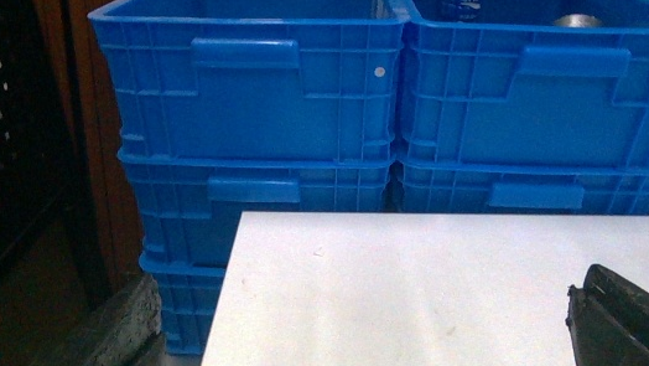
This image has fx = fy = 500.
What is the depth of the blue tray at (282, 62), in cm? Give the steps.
Actual size: about 29.0 cm
Opposite edges: (108, 60), (397, 64)
Size in the image = sqrt((397 - 108)^2 + (64 - 60)^2) = 289 px
Distance from the camera = focal length * actual size / size in the image = 500 * 29.0 / 289 = 50.2 cm
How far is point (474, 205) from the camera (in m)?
0.584
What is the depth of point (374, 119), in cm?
53.3
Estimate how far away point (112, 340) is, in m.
0.083
